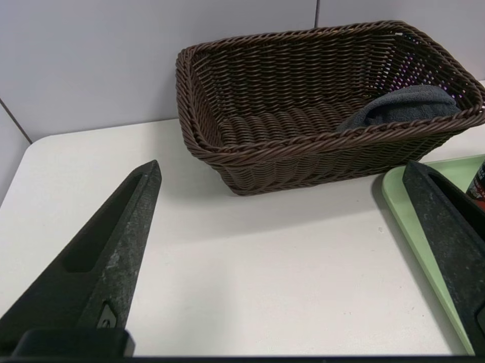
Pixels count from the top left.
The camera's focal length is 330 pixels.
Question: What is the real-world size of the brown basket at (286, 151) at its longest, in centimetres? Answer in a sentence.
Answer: The maximum extent of the brown basket at (286, 151) is roughly 29.8 cm.

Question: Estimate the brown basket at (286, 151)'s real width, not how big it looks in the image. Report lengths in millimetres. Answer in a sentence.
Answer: To fit around the brown basket at (286, 151), the fingers should spread 191 mm.

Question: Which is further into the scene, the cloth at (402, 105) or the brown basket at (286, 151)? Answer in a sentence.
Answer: Seen from the camera, of the cloth at (402, 105) and the brown basket at (286, 151) the further one is the cloth.

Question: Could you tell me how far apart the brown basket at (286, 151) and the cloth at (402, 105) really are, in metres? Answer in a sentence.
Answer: A string stretched from the brown basket at (286, 151) to the cloth at (402, 105) would measure 0.145 m.

